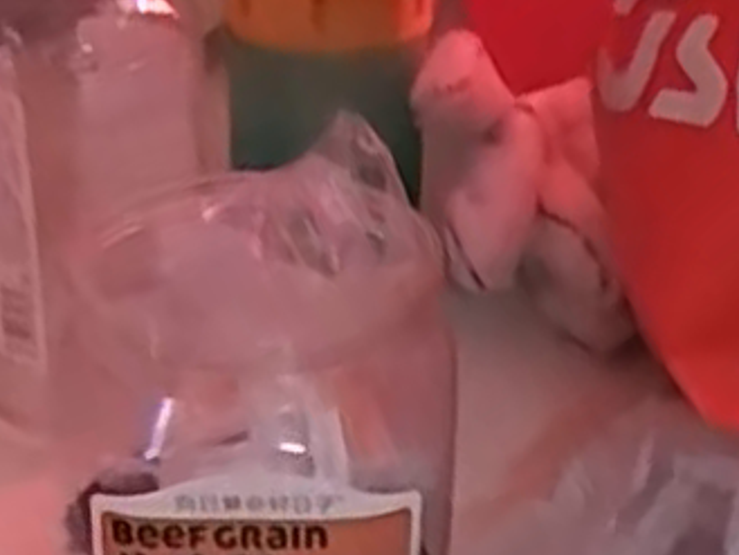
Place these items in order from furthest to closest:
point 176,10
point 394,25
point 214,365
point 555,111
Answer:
point 555,111 > point 394,25 > point 176,10 > point 214,365

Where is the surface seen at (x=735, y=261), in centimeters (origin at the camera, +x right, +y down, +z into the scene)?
(8.8, -0.4, 33.9)

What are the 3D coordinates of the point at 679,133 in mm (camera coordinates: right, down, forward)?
(78, -36, 358)

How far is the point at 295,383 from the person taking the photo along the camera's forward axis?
1.159ft

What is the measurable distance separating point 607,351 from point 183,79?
7.91 inches

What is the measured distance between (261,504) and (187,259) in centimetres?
6.5

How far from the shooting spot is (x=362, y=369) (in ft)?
1.176

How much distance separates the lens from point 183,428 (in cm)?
36.6

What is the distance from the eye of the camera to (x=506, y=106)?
574 mm

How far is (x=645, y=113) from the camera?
14.74 inches

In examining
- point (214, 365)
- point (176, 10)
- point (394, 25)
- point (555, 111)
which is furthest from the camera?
point (555, 111)

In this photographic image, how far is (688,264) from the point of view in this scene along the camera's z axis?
0.348 metres

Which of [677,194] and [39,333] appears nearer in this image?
[677,194]

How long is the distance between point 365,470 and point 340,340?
0.035 meters

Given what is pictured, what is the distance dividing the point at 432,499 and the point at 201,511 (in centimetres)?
6.1

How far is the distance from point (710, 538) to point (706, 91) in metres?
0.121

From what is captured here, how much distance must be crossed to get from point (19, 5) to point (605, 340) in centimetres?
25.9

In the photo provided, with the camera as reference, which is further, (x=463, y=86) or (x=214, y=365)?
(x=463, y=86)

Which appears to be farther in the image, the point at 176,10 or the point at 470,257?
the point at 470,257

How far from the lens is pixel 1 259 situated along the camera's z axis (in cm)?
48.0

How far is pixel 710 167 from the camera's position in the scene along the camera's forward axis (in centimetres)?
34.7

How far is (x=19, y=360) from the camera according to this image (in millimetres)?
497

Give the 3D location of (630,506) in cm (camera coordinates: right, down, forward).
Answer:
(7.0, 6.1, 38.1)
